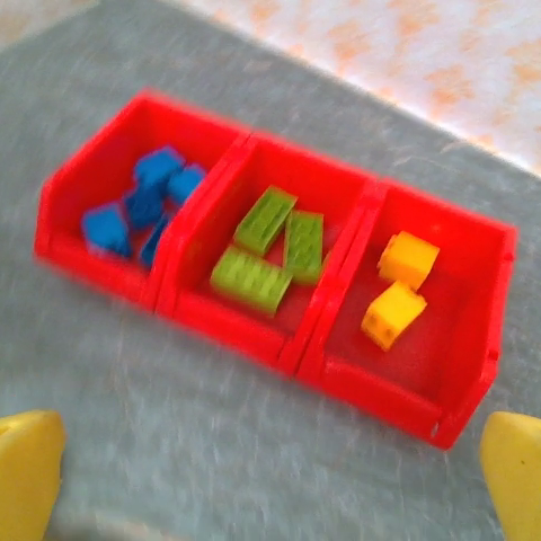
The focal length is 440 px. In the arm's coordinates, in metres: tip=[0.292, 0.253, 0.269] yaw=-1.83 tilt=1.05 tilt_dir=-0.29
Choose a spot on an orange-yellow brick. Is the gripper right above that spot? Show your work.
Orange-yellow brick: pixel (409, 256)
Where the gripper would land: (259, 523)
Offset right in the image: about 0.130 m
Offset up in the image: about 0.203 m
Image right, in the arm's axes = (cos(yaw), sin(yaw)) = (cos(-1.83), sin(-1.83)) = (-0.256, -0.967)
Image up, in the arm's axes = (-sin(yaw), cos(yaw)) = (0.967, -0.256)
Move = offset right * image right + offset up * image up = 0.130 * (-0.256, -0.967) + 0.203 * (0.967, -0.256) = (0.163, -0.178) m
New position = tip + move = (0.292, 0.253) + (0.163, -0.178) = (0.455, 0.075) m
Distance to move = sqrt(0.163^2 + (-0.178)^2) = 0.241 m
Lined up (within 0.02 m)? 0.241 >= 0.02, so no
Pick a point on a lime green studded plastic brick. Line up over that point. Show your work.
Lime green studded plastic brick: pixel (247, 278)
Where the gripper would land: (259, 523)
Offset right in the image: about -0.012 m
Offset up in the image: about 0.182 m
Image right, in the arm's axes = (cos(yaw), sin(yaw)) = (cos(-1.83), sin(-1.83)) = (-0.256, -0.967)
Image up, in the arm's axes = (-sin(yaw), cos(yaw)) = (0.967, -0.256)
Move = offset right * image right + offset up * image up = -0.012 * (-0.256, -0.967) + 0.182 * (0.967, -0.256) = (0.179, -0.035) m
New position = tip + move = (0.292, 0.253) + (0.179, -0.035) = (0.471, 0.218) m
Distance to move = sqrt(0.179^2 + (-0.035)^2) = 0.182 m
Lined up before the move (within 0.02 m)? 0.182 >= 0.02, so no
